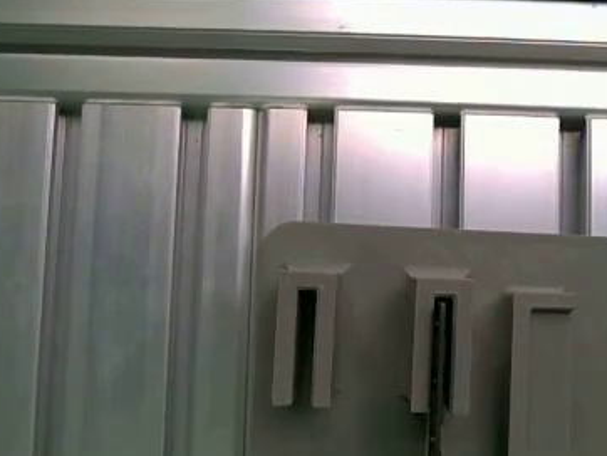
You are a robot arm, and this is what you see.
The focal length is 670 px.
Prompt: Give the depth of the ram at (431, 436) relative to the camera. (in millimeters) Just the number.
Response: 176

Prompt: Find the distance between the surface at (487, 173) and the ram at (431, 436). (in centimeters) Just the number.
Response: 7.9

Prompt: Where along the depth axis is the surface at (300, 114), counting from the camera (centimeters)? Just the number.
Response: 20.5

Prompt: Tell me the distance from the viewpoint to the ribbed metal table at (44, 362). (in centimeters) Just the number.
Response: 20.8

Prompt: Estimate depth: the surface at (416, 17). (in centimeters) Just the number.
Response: 20.1

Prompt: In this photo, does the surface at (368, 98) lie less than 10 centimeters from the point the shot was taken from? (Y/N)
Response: N

